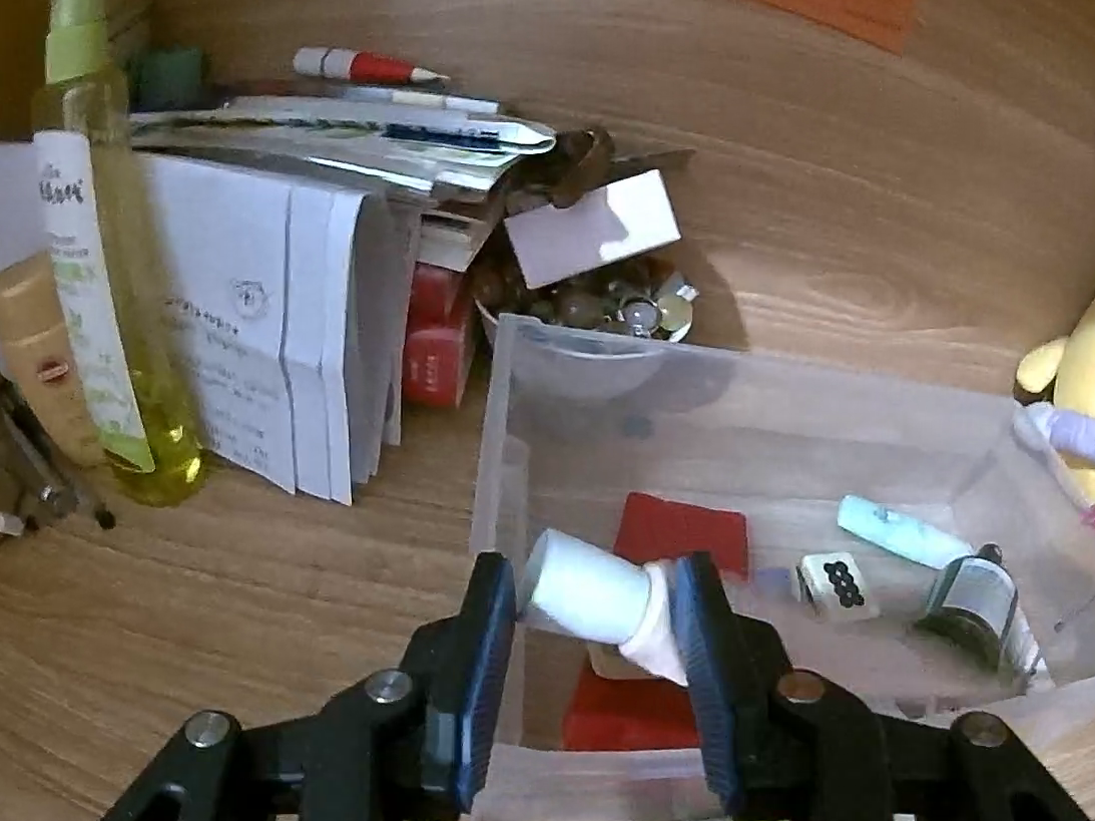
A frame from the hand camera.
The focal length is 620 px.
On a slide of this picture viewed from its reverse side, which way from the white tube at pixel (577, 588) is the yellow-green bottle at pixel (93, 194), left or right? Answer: right
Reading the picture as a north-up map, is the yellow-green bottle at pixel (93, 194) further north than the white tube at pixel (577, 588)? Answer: yes
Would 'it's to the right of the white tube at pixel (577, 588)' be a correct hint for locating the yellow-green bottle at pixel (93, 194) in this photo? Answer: no
